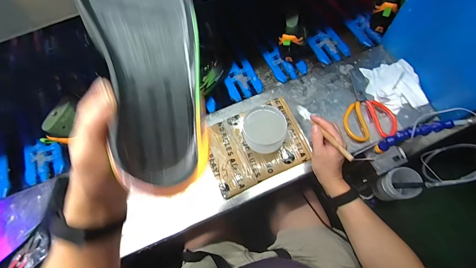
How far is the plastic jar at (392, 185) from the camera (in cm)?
63.0
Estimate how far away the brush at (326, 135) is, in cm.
51.5
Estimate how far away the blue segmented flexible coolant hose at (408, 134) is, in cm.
51.5
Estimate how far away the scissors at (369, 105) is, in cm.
60.8
